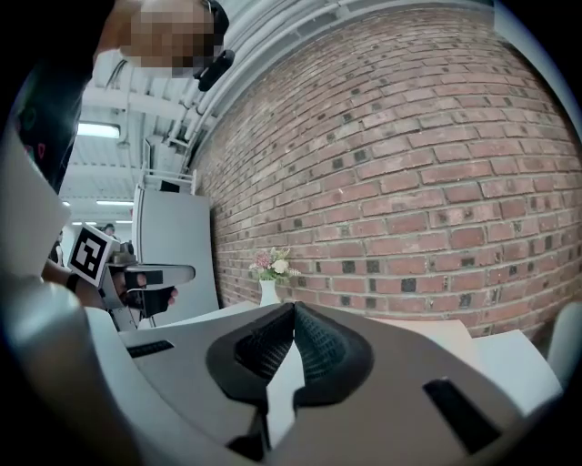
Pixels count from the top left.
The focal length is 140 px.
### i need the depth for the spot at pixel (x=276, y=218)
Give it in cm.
63.9 cm

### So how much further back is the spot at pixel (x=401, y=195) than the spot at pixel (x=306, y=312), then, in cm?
24.5 cm

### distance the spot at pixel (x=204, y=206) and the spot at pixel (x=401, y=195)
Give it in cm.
123.6 cm

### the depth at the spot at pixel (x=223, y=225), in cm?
101.1 cm

